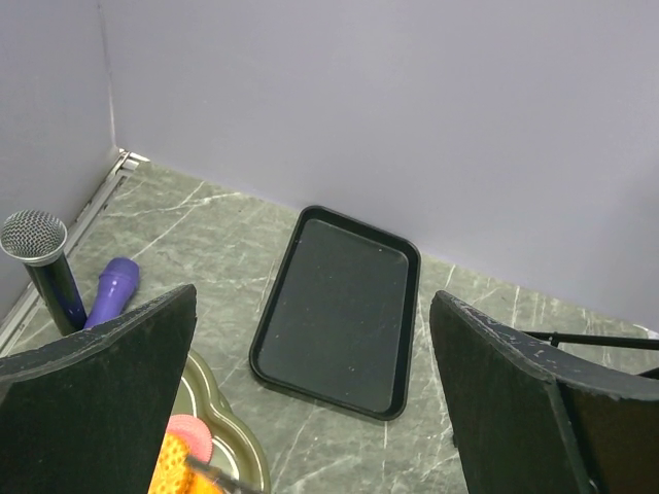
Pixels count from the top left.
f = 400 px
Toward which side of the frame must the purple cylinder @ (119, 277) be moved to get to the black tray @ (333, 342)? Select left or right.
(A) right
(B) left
A
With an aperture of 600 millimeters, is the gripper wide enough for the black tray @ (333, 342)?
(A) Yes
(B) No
A
